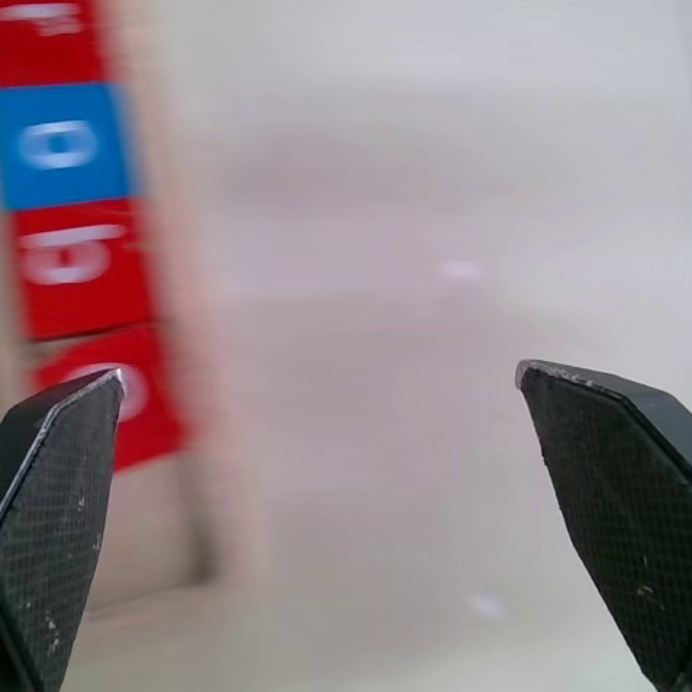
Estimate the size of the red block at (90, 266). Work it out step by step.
Actual span ≈ 3.0 cm
Edge pixels: (18, 276), (145, 260)
Span in pixels = √((145 - 18)² + (276 - 260)²) = 128 px
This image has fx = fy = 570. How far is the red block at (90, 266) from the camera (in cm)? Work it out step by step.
Depth = focal length × actual span / span in pixels = 570 × 3.0 / 128 = 13.4 cm
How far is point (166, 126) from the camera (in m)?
0.15
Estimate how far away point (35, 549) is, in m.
0.07
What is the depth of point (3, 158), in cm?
13.7
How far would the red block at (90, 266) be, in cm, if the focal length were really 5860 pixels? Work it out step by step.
Depth = focal length × actual span / span in pixels = 5860 × 3.0 / 128 = 137.3 cm
